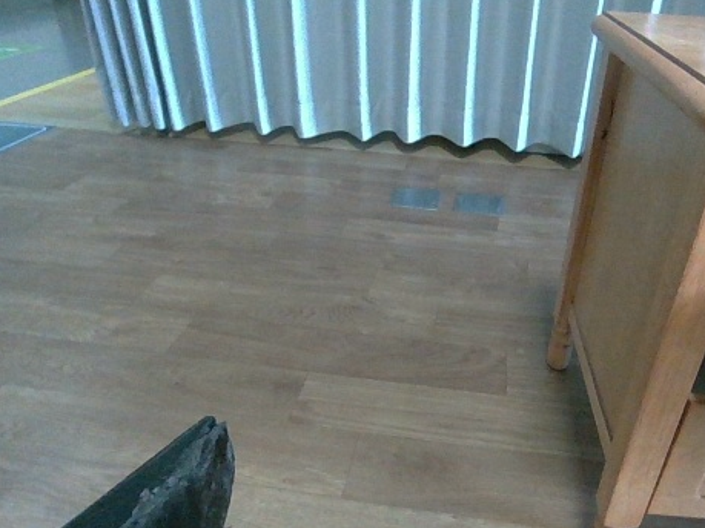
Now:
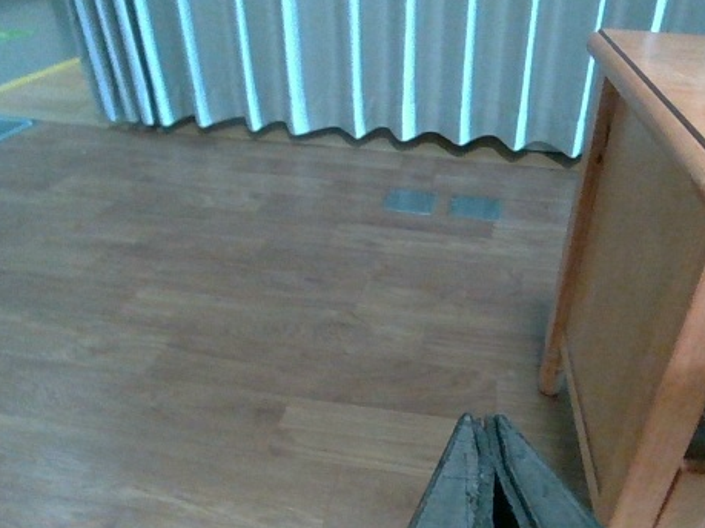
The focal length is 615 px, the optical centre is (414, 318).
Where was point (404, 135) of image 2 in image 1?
[409, 138]
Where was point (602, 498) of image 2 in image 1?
[614, 443]
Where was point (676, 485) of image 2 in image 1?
[686, 418]
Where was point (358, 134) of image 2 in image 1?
[365, 137]
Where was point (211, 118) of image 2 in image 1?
[221, 123]
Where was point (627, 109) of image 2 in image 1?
[632, 75]
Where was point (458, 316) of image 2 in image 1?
[467, 301]
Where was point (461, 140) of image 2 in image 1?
[465, 142]
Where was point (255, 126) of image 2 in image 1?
[264, 130]
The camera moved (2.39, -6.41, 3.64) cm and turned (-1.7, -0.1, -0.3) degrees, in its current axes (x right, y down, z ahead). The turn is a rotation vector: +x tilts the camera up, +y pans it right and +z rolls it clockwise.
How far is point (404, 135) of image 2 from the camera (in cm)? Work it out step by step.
Same point in image 1: (409, 138)
Lens distortion: small
Without the rotation = (409, 138) rotated by (1.7, 0.1, 0.3) degrees = (411, 118)
Shift in y = 118 − 135 = -17 px
Pixels from centre = 118 − 318 = -200 px
Depth = (focal length × move down − pixels from centre × move ahead) / shift = (615 × (-6.41) − (-200) × 3.64) / (-17) = (-3942.15 − (-728)) / (-17) = -3214.15 / (-17) = 189.1 cm
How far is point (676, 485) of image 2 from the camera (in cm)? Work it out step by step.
Same point in image 1: (686, 418)
Lens distortion: small
Without the rotation = (686, 418) rotated by (1.7, 0.1, 0.3) degrees = (686, 401)
Shift in y = 401 − 485 = -84 px
Pixels from centre = 401 − 318 = 83 px
Depth = (focal length × move down − pixels from centre × move ahead) / shift = (615 × (-6.41) − 83 × 3.64) / (-84) = (-3942.15 − 302.12) / (-84) = -4244.27 / (-84) = 50.5 cm
